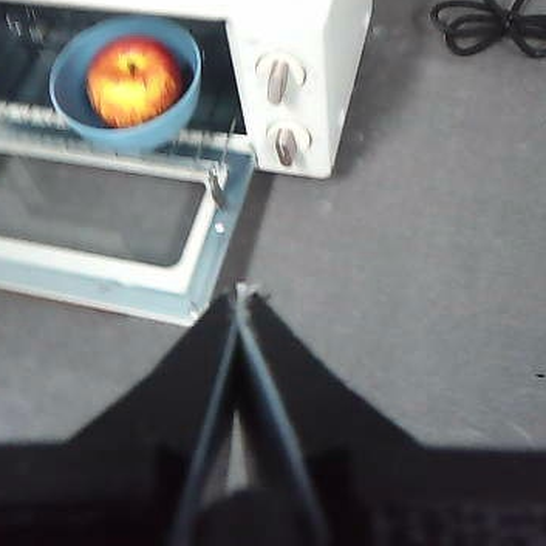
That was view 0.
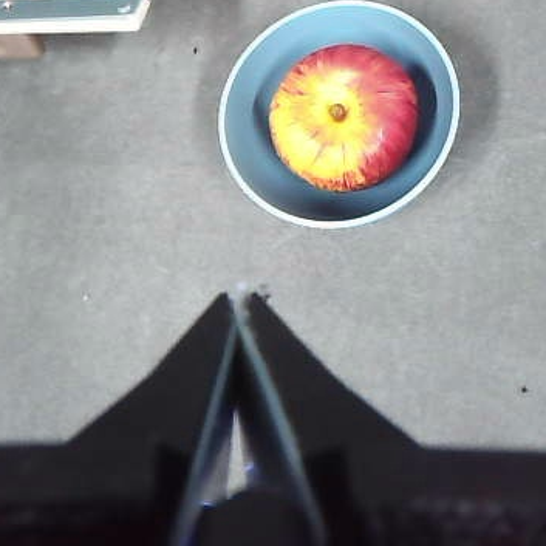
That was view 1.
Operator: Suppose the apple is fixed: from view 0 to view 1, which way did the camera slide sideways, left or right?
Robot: left
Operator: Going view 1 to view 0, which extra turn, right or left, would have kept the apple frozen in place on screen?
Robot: left
